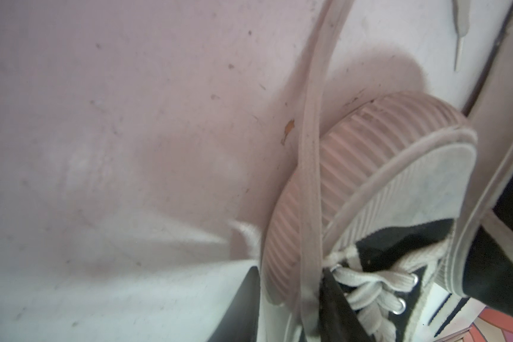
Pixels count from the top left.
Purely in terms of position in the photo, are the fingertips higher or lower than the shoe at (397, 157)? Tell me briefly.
In the photo, the fingertips appear lower than the shoe at (397, 157).
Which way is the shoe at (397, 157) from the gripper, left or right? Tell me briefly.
To line up with the shoe at (397, 157), the gripper must shift right.
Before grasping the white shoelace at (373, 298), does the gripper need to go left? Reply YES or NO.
NO.
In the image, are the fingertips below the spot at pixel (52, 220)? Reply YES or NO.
YES.
